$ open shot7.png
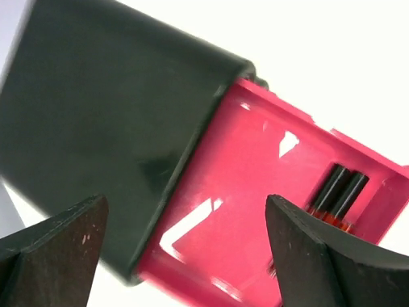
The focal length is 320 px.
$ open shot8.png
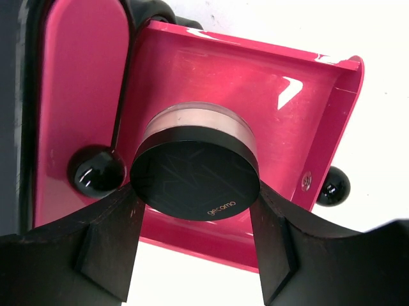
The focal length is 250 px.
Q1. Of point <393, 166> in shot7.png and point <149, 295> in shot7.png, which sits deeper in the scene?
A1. Point <149, 295> in shot7.png.

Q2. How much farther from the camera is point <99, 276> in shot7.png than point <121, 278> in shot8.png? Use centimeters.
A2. 34.8 cm.

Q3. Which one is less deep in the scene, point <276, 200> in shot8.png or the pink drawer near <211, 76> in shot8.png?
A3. Point <276, 200> in shot8.png.

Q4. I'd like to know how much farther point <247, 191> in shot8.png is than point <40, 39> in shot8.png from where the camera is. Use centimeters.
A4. 2.6 cm.

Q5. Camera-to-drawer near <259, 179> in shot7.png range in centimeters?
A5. 25.1 cm.

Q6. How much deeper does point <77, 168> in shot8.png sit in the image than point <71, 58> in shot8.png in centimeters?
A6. 2.0 cm.

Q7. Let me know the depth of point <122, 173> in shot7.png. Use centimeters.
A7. 23.4 cm.

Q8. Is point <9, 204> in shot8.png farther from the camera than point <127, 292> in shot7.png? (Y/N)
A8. N.

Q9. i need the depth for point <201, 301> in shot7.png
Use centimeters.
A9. 24.6 cm.

